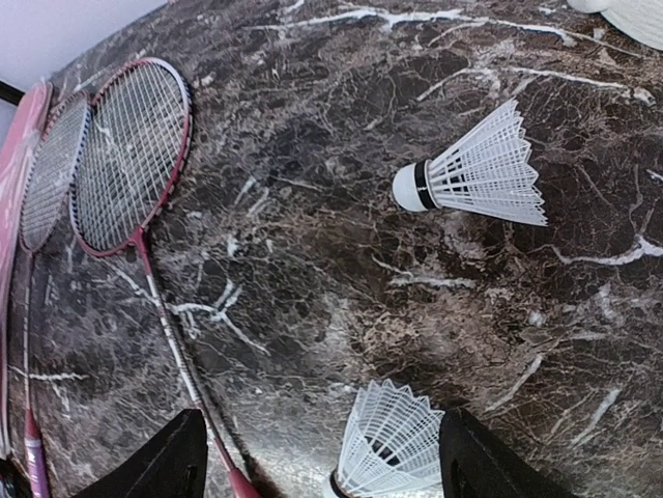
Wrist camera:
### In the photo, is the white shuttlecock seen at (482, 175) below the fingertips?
No

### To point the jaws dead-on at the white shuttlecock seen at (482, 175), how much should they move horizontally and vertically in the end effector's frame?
Right: 7.1 cm, up: 5.4 cm

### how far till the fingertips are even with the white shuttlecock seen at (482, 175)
8.4 cm

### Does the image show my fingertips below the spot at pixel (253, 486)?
No

